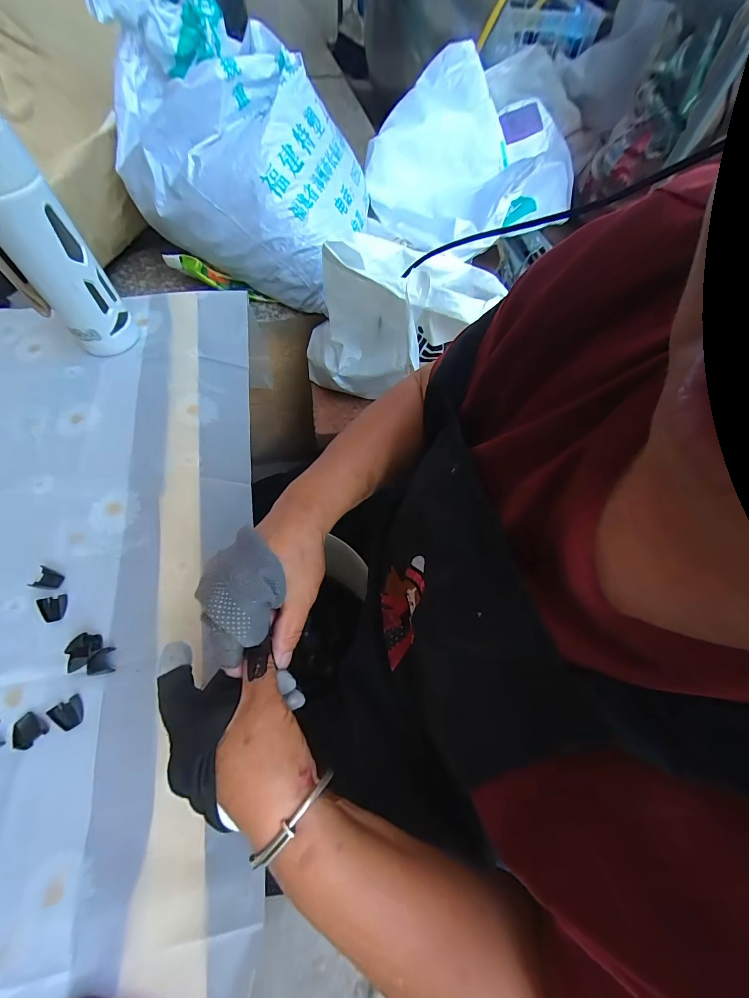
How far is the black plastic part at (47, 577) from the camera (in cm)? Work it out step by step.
Edge pixels: (40, 567), (64, 579)
Physical size ≈ 2.5 cm
Size in pixels = √((64 − 40)² + (579 − 567)²) = 27 px
Focal length ≈ 360 px
Distance from the camera = focal length × physical size ÷ size in pixels = 360 × 2.5 ÷ 27 = 33.3 cm
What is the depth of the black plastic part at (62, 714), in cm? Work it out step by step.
Edge pixels: (50, 720), (81, 698)
Physical size ≈ 3.1 cm
Size in pixels = √((81 − 50)² + (720 − 698)²) = 38 px
Distance from the camera = focal length × physical size ÷ size in pixels = 360 × 3.1 ÷ 38 = 29.4 cm
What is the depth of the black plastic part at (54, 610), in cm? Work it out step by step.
Edge pixels: (37, 608), (68, 601)
Physical size ≈ 2.8 cm
Size in pixels = √((68 − 37)² + (608 − 601)²) = 32 px
Distance from the camera = focal length × physical size ÷ size in pixels = 360 × 2.8 ÷ 32 = 31.5 cm
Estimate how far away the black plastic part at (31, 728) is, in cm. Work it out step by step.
Edge pixels: (12, 746), (44, 718)
Physical size ≈ 3.3 cm
Size in pixels = √((44 − 12)² + (746 − 718)²) = 43 px
Distance from the camera = focal length × physical size ÷ size in pixels = 360 × 3.3 ÷ 43 = 27.6 cm
